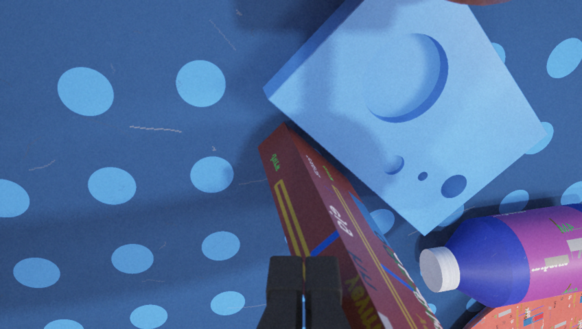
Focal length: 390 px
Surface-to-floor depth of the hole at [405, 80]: 0.008 m
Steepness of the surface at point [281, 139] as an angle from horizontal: 90 deg
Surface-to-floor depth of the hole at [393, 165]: 0.003 m
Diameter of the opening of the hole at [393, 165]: 0.014 m
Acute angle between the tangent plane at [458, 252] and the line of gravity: 5 deg
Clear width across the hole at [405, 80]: 0.050 m
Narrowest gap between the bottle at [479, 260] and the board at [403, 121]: 0.009 m
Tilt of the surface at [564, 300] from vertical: 90 deg
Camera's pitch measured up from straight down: 33 deg
